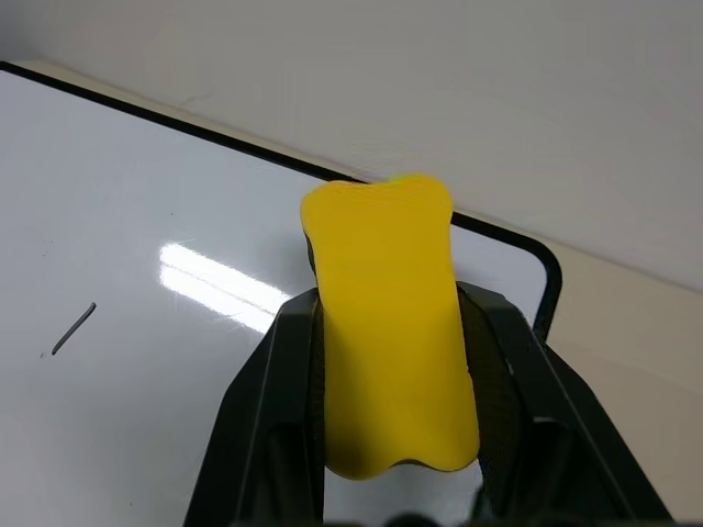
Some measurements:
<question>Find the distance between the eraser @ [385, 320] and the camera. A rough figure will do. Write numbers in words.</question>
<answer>Four inches.</answer>
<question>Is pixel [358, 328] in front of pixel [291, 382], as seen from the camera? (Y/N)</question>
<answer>N.</answer>
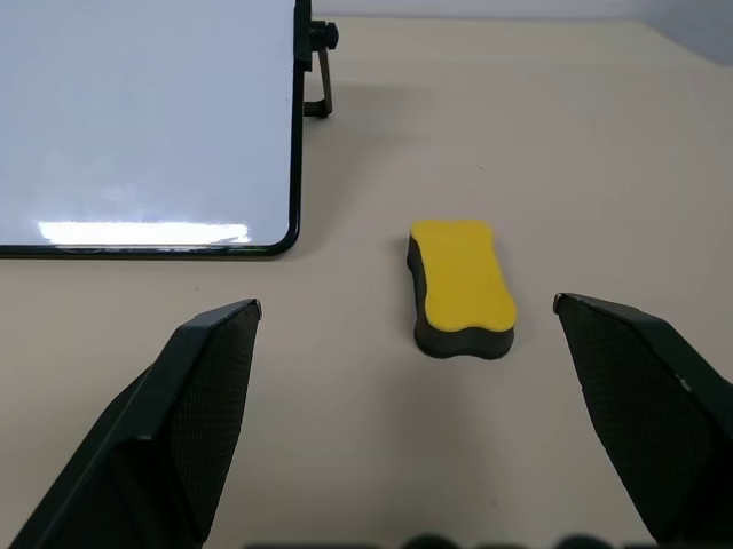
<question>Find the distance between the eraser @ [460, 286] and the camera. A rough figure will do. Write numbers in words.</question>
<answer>Seven inches.</answer>
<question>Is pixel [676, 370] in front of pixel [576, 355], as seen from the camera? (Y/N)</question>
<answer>Y.</answer>
